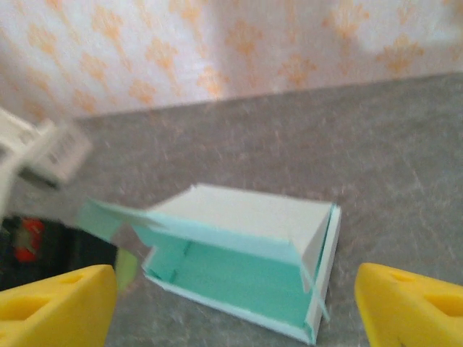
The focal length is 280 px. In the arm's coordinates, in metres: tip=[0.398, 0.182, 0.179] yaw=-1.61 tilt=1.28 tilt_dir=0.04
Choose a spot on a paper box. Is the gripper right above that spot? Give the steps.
Paper box: at (273, 285)
Where the gripper would land: below the image
Offset right in the image ≈ -0.008 m
Offset up in the image ≈ 0.069 m
Image right, in the arm's axes = (cos(yaw), sin(yaw)) = (cos(-1.61), sin(-1.61)) = (-0.039, -0.999)
Image up, in the arm's axes = (-sin(yaw), cos(yaw)) = (0.999, -0.039)
Move = offset right · image right + offset up · image up = -0.008 · (-0.039, -0.999) + 0.069 · (0.999, -0.039) = (0.069, 0.005) m
New position = tip + move = (0.398, 0.182) + (0.069, 0.005) = (0.467, 0.187) m
Distance to move = √(0.069² + 0.005²) = 0.069 m
Lined up (within 0.02 m)? 0.069 ≥ 0.02, so no
